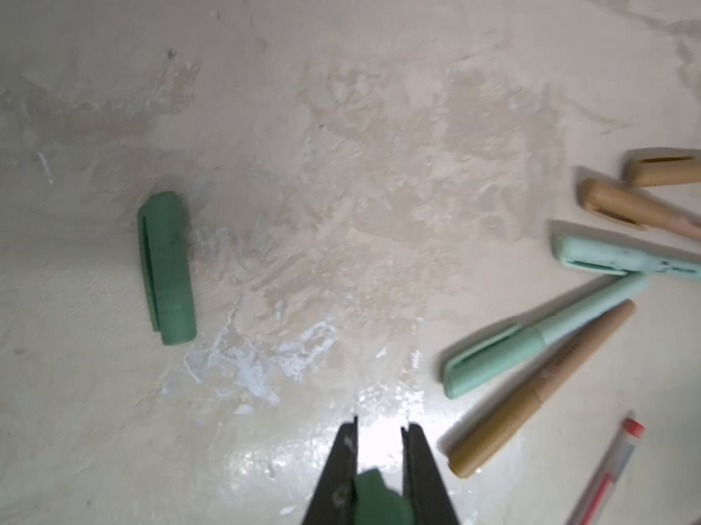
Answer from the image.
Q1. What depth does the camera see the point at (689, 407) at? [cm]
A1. 21.6 cm.

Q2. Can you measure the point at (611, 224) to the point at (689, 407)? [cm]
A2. Estimated: 13.6 cm.

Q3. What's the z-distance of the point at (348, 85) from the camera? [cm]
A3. 16.0 cm or so.

